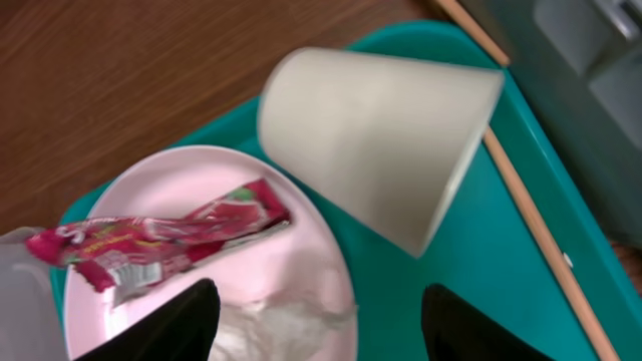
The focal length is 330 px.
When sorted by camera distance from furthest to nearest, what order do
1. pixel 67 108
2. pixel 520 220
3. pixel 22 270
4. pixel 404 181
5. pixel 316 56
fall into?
pixel 67 108, pixel 22 270, pixel 520 220, pixel 316 56, pixel 404 181

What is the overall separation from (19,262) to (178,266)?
0.415 feet

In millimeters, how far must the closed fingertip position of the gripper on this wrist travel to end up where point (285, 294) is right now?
87

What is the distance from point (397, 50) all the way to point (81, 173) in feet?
0.79

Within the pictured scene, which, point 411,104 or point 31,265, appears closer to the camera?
point 411,104

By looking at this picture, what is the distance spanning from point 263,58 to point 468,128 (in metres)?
0.15

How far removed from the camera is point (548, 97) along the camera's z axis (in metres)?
0.13

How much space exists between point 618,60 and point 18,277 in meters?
0.33

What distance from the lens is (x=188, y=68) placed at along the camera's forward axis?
0.22 meters

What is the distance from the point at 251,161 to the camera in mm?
176

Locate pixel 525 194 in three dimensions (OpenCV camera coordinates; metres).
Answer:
(0.096, 0.006, 0.153)

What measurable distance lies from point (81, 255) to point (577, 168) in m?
0.25

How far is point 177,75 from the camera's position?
224mm

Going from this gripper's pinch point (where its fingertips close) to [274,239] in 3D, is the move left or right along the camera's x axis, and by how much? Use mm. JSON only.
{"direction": "left", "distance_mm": 25}

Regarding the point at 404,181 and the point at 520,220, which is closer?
the point at 404,181

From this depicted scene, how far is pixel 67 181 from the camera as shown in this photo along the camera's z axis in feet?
0.81

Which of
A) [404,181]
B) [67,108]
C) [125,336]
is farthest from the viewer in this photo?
[67,108]

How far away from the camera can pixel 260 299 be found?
18.2 centimetres

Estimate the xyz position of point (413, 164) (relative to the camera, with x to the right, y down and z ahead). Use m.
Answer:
(0.029, -0.005, 0.105)

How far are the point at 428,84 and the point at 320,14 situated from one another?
11.7cm

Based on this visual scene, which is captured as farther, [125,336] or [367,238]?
[367,238]

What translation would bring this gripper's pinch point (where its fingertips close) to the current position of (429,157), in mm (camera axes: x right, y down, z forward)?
(35, -41, 7)

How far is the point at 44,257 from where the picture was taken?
0.561ft

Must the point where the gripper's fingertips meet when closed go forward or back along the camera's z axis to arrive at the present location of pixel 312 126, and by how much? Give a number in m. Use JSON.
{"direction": "forward", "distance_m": 0.030}

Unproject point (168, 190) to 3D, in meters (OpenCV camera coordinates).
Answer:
(-0.094, 0.005, 0.197)

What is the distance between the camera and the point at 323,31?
19.5 centimetres

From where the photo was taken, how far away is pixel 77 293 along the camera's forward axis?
0.21 metres
